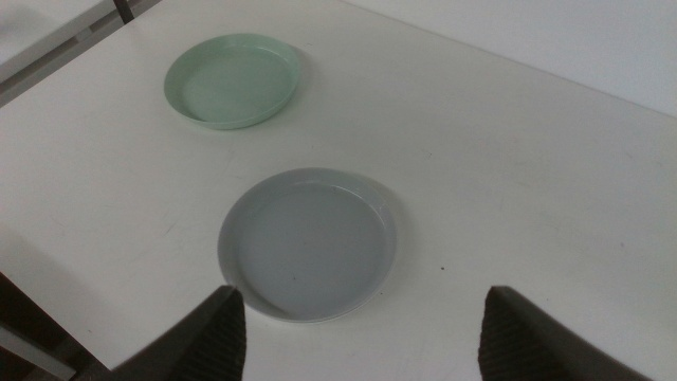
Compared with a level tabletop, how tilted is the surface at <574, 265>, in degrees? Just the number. 0
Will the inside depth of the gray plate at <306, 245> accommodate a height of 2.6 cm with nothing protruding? no
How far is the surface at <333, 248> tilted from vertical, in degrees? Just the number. 89
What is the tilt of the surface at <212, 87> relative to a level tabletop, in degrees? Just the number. 1
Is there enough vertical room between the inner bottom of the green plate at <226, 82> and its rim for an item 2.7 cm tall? no
